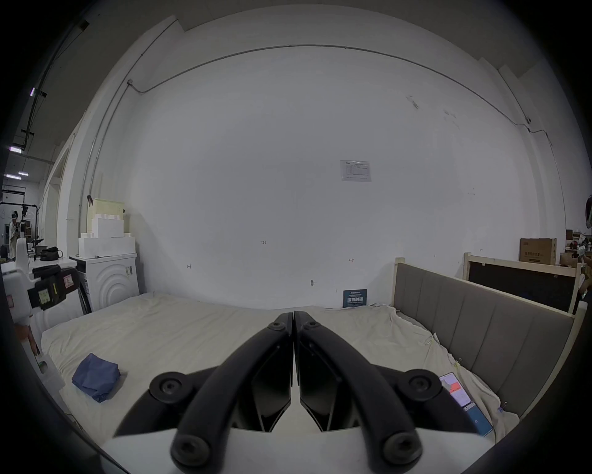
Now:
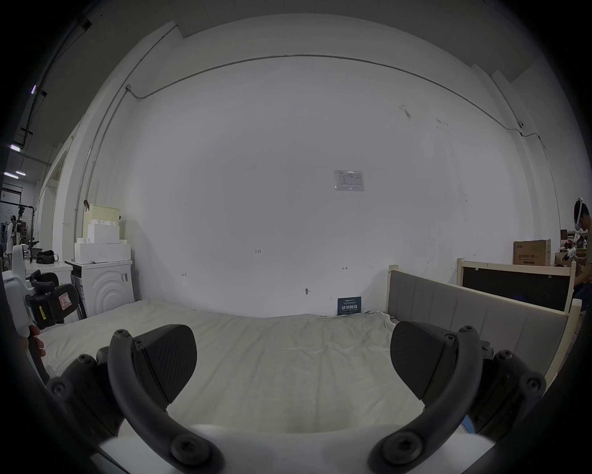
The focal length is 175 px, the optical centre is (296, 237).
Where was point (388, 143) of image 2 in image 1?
[395, 134]
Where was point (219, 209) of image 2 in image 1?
[224, 200]
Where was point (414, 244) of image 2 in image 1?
[421, 237]
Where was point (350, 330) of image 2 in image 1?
[356, 323]
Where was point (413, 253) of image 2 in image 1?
[420, 246]
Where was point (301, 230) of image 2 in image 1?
[307, 221]
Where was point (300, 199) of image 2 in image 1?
[306, 190]
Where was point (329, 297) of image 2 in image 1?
[334, 289]
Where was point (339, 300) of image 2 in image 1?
[345, 292]
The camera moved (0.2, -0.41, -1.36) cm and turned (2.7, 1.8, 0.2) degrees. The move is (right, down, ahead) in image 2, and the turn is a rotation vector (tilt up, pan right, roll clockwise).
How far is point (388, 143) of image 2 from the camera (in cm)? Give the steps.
In image 1: (395, 134)
Lens distortion: too large to triangulate
Estimated depth ≈ 122.2 cm
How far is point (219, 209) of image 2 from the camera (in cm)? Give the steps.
In image 1: (224, 200)
Lens distortion: small
Without the rotation = (224, 200) rotated by (-2.7, -1.8, -0.2) degrees = (218, 208)
Disparity in x = 218 − 219 = -1 px, too small to triangulate
Estimated depth ≈ 123.2 cm
